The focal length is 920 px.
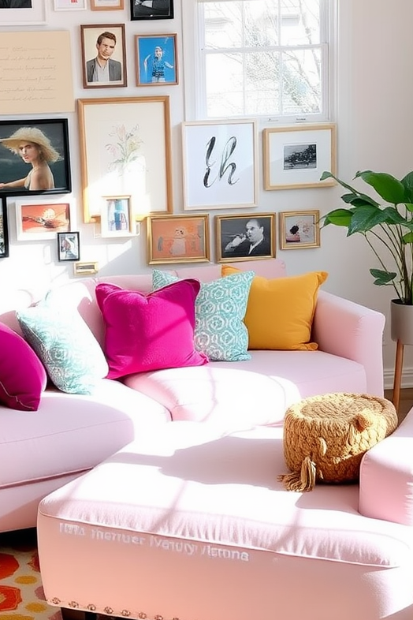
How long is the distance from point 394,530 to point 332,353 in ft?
5.79

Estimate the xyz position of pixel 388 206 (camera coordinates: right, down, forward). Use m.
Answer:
(0.96, -0.55, 4.94)

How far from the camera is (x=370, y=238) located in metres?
4.84

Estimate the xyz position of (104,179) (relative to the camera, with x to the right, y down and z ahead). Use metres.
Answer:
(-0.50, -0.64, 4.45)

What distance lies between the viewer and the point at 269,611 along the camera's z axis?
2.34 meters

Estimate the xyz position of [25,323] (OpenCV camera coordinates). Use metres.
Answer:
(-0.70, 0.05, 3.51)

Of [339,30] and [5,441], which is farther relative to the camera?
[339,30]

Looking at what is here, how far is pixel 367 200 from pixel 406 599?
2365 millimetres

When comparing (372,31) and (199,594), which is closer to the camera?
(199,594)

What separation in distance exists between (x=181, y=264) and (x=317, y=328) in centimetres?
83

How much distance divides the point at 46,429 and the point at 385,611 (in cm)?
138

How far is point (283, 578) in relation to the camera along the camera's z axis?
7.56 ft

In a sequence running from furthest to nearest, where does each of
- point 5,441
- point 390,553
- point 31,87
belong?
point 31,87 → point 5,441 → point 390,553

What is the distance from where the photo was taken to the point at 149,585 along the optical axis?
245cm

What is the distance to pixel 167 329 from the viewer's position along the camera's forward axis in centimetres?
378

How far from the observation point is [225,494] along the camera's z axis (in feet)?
8.18

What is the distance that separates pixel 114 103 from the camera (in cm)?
440

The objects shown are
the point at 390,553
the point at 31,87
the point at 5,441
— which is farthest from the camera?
the point at 31,87

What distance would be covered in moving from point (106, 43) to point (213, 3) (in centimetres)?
59

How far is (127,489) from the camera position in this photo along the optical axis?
8.32ft

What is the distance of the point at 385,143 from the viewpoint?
4.77m

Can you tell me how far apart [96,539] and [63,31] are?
106 inches

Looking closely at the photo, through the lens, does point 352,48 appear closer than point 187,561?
No
